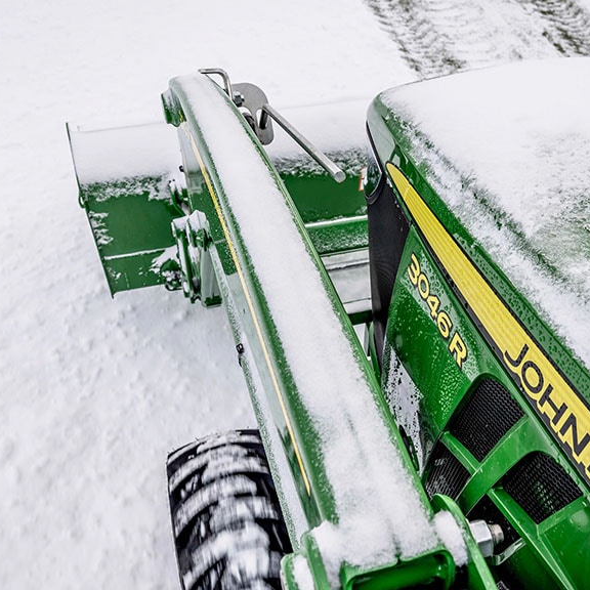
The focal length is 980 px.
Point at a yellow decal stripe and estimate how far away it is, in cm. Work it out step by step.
Location: (252, 309)
Edges: (183, 127), (308, 493)
Apparent size = sqrt((308 - 183)^2 + (493 - 127)^2) = 387 px
Actual size ≈ 60.9 cm
Depth = focal length * actual size / apparent size = 980 * 60.9 / 387 = 154.2 cm
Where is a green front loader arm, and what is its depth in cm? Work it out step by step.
Location: (294, 352)
Edges: (190, 80), (386, 584)
Apparent size = sqrt((386 - 190)^2 + (584 - 80)^2) = 541 px
Actual size ≈ 85.4 cm
Depth = focal length * actual size / apparent size = 980 * 85.4 / 541 = 154.7 cm
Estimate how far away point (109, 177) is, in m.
2.83
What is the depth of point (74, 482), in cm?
270.6
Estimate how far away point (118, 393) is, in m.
2.99
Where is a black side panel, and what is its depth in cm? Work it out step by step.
Location: (384, 253)
Edges: (380, 349), (386, 179)
Apparent size = sqrt((386 - 380)^2 + (349 - 179)^2) = 170 px
Actual size ≈ 37.2 cm
Depth = focal length * actual size / apparent size = 980 * 37.2 / 170 = 214.4 cm
